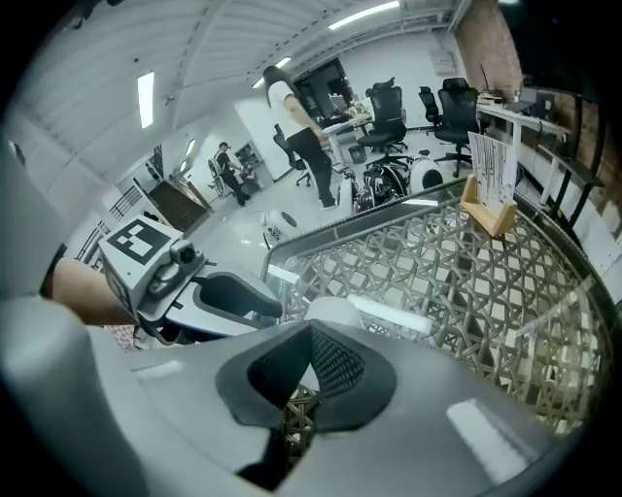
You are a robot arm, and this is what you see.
Q: Checking: how far is pixel column 261, row 173 from pixel column 386, row 199? [metres]
A: 3.70 meters
Q: Checking: how far is pixel column 383, row 277 from pixel column 355, row 115? [metres]
A: 2.97 meters
Q: Checking: how far is pixel column 188, row 206 from pixel column 377, row 228? [metres]
A: 6.57 meters
Q: I want the depth gap: how far behind pixel column 410, row 138 is pixel column 188, row 206? [metres]
A: 2.02 meters
Q: how far away is pixel column 261, row 173 from the camera in this shot
[metres]
A: 3.55 meters
Q: Estimate the camera's range to pixel column 383, row 277. [metres]
A: 0.21 meters
Q: Say which is nearer to the lens: pixel column 377, row 228 or pixel column 386, row 199.
A: Pixel column 377, row 228
